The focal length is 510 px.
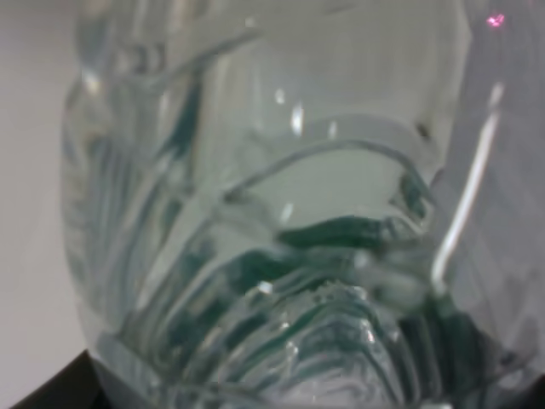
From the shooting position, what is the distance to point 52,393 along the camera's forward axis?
89 millimetres

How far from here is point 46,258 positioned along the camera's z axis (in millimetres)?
215

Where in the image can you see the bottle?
[272, 213]
